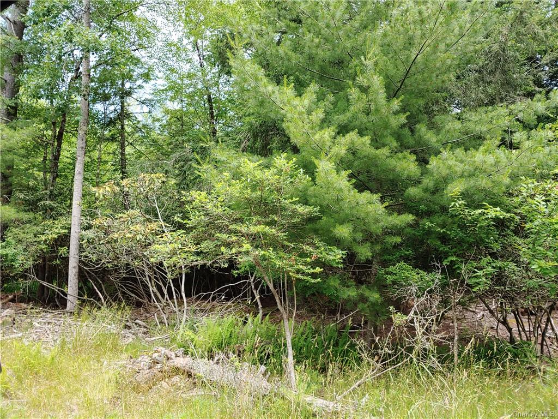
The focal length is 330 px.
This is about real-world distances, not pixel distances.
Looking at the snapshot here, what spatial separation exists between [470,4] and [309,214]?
360cm

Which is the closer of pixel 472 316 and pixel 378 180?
pixel 378 180

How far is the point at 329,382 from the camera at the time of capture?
370cm

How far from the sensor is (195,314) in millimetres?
6215

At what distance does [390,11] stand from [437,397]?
16.8 feet

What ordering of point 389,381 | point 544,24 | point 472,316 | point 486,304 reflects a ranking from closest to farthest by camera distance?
point 389,381 < point 486,304 < point 472,316 < point 544,24

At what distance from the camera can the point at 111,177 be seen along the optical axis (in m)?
9.02

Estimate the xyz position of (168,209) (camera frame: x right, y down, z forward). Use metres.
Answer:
(-2.25, -0.01, 6.69)

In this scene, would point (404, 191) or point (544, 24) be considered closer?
point (404, 191)

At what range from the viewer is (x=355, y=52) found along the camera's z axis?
4992 mm

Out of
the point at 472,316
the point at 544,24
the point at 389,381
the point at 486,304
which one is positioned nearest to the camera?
the point at 389,381

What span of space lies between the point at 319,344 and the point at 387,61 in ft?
14.2

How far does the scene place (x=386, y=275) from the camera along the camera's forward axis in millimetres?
4441

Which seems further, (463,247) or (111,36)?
(111,36)

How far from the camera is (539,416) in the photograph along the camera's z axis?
108 inches

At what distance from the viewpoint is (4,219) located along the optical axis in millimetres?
6613

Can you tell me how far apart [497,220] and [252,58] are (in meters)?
4.48

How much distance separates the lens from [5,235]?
684 cm

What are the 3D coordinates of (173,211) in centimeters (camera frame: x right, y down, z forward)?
(-218, 4, 678)

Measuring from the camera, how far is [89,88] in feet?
22.1

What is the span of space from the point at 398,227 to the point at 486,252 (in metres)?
1.24

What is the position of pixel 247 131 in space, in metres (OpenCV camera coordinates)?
(-0.64, -1.57, 6.67)

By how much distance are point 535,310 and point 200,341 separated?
15.5 ft
